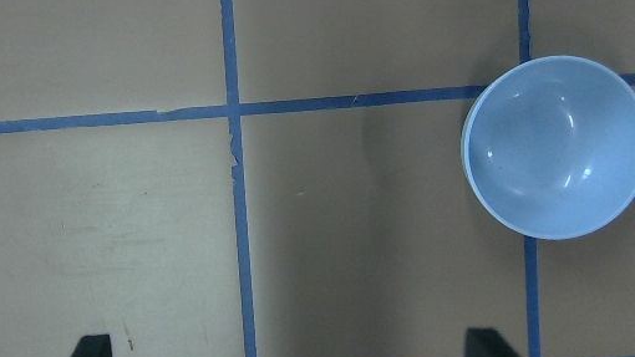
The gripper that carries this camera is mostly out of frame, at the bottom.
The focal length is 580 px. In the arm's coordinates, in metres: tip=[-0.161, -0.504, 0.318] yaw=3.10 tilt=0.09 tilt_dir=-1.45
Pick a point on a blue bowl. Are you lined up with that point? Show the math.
Blue bowl: at (548, 141)
Where the gripper would land: (263, 196)
Gap right in the picture ~ 0.231 m
Gap up in the picture ~ 0.043 m
Picture right, in the arm's axes = (cos(yaw), sin(yaw)) = (cos(3.10), sin(3.10)) = (-0.999, 0.042)
Picture up, in the arm's axes = (-sin(yaw), cos(yaw)) = (-0.042, -0.999)
Move = gap right * picture right + gap up * picture up = 0.231 * (-0.999, 0.042) + 0.043 * (-0.042, -0.999) = (-0.233, -0.033) m
Target = tip + move = (-0.161, -0.504) + (-0.233, -0.033) = (-0.394, -0.537) m
Distance to move = sqrt((-0.233)**2 + (-0.033)**2) = 0.235 m
Lined up (within 0.02 m)? 0.235 >= 0.02, so no
